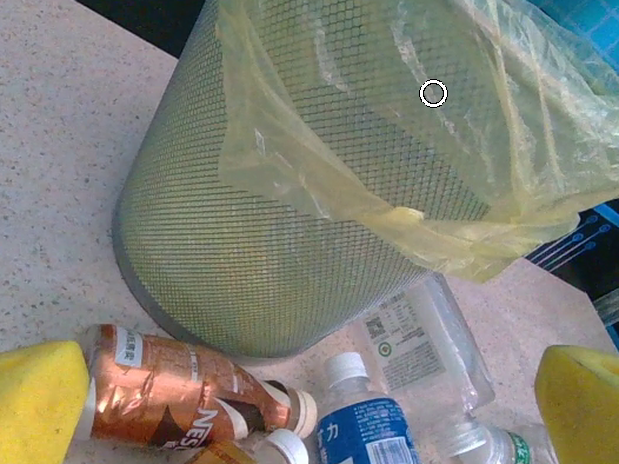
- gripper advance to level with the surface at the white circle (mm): 96
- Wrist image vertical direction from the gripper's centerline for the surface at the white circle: up
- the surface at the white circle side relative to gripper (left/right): right
